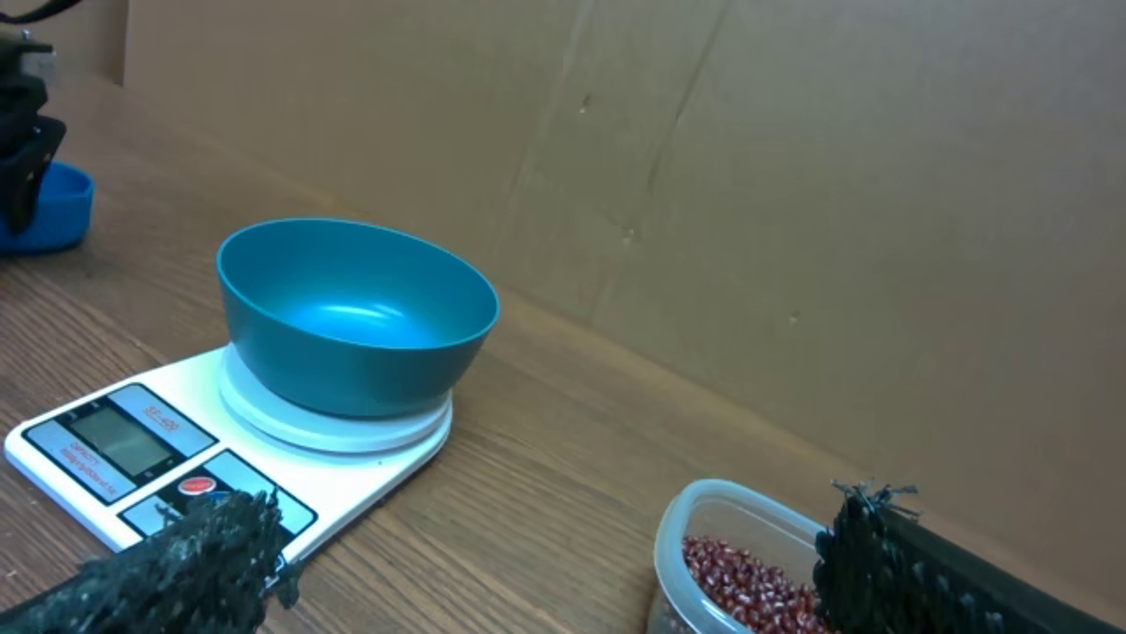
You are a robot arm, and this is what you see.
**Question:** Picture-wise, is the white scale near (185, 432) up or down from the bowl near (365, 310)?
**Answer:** down

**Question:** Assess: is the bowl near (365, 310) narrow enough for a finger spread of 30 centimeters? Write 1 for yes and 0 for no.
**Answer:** 1

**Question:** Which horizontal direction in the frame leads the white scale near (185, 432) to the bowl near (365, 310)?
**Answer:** right

